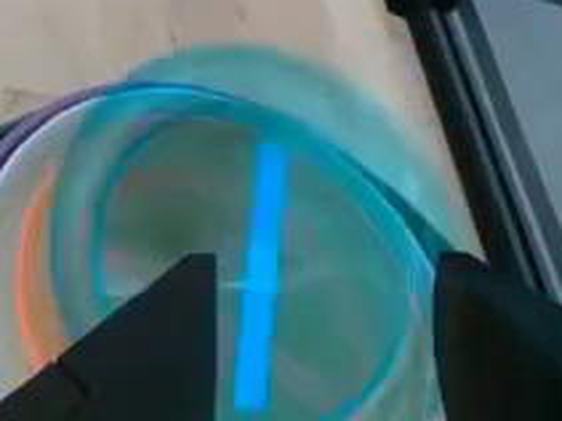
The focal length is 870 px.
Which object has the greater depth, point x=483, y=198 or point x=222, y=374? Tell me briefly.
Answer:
Point x=483, y=198.
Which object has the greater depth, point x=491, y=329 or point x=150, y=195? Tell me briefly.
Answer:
Point x=150, y=195.
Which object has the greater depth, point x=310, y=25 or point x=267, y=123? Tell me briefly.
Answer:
Point x=310, y=25.
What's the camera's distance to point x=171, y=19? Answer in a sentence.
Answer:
It's 16.9 in away.
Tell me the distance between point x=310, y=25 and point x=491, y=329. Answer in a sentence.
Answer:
That's roughly 16.3 in.
